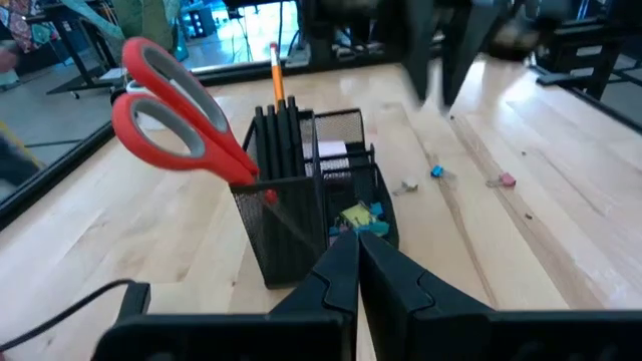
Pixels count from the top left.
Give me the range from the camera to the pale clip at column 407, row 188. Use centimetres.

roughly 33.9cm

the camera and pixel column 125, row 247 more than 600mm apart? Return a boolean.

false

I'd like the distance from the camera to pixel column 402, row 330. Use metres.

roughly 0.062m

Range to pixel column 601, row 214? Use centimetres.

roughly 27.6cm

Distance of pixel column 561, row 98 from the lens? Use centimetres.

roughly 45.6cm

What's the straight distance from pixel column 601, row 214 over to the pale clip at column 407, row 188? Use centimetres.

roughly 16.5cm

